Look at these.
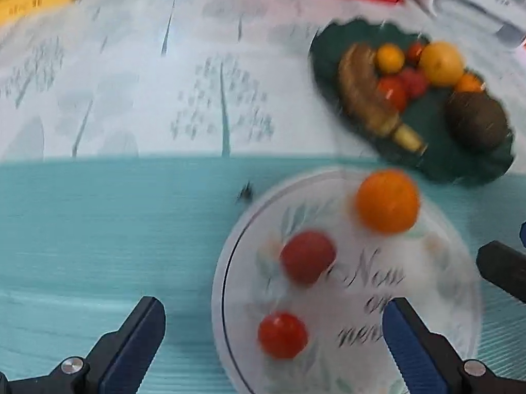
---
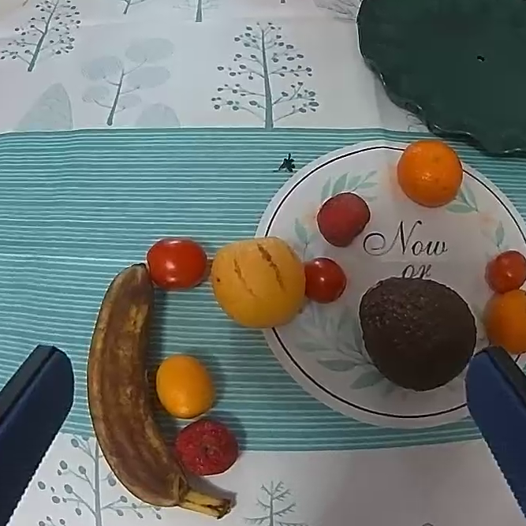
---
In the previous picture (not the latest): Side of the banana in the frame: right.
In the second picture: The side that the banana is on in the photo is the left.
